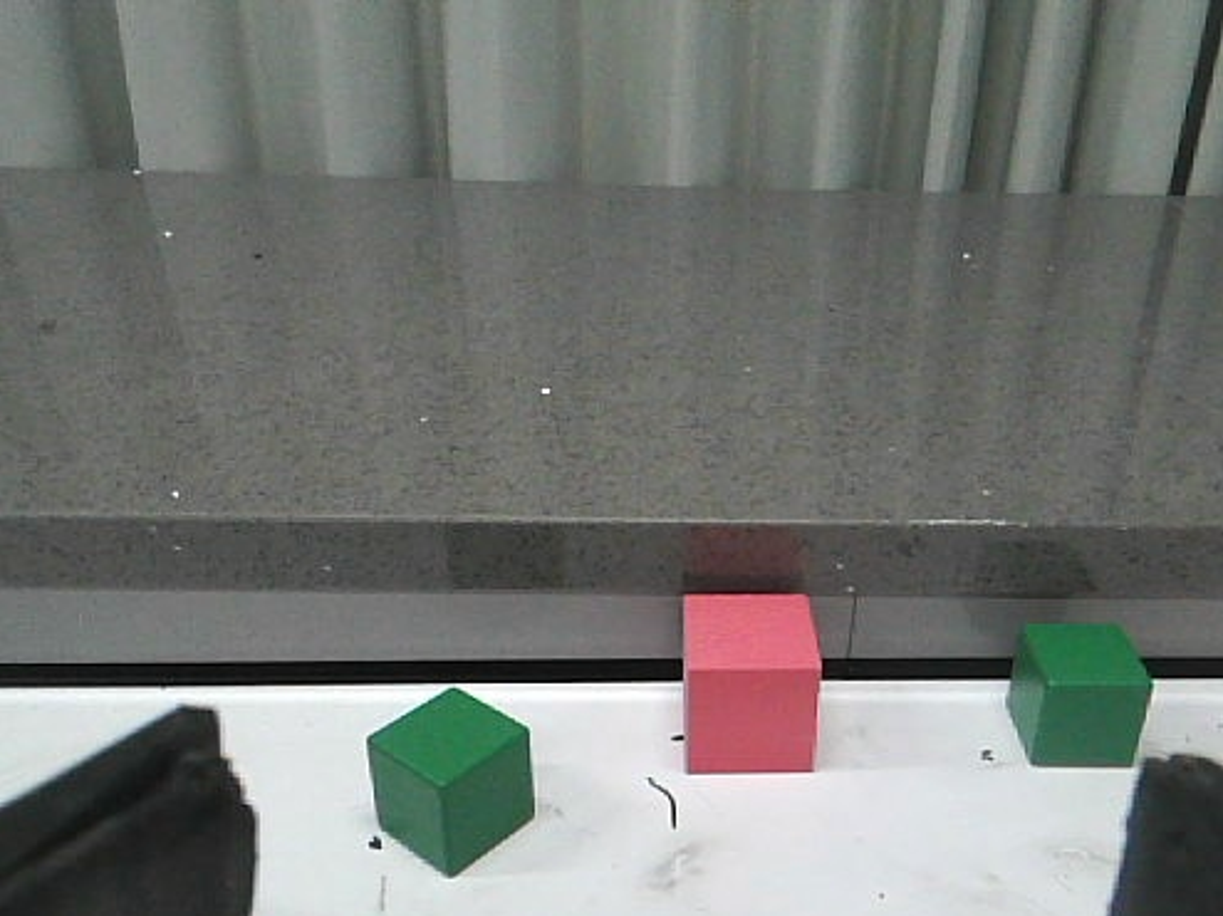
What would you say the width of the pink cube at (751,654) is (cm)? 5.8 cm.
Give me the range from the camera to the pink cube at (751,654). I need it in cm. 53.5 cm.
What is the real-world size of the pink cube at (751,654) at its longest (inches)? 3.2 in.
